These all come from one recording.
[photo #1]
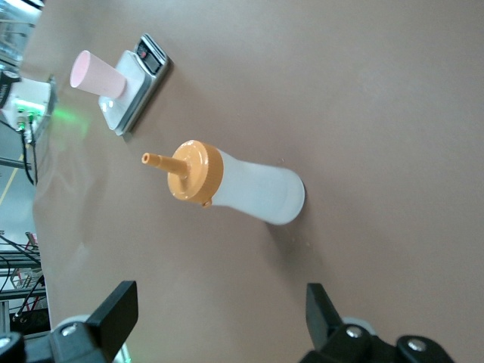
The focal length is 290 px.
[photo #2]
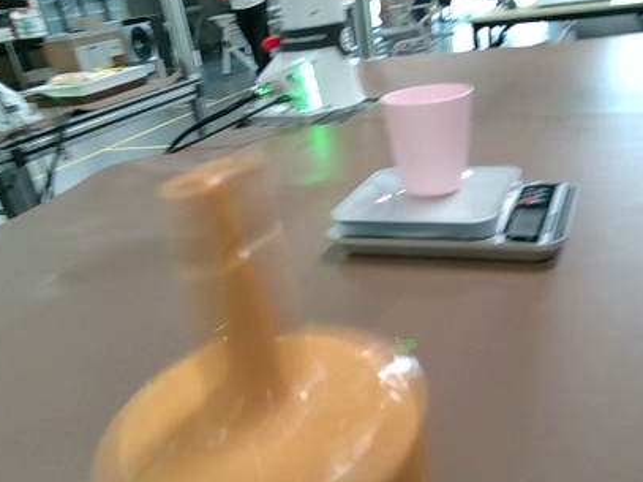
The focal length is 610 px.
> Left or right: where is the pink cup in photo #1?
left
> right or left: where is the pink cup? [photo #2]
right
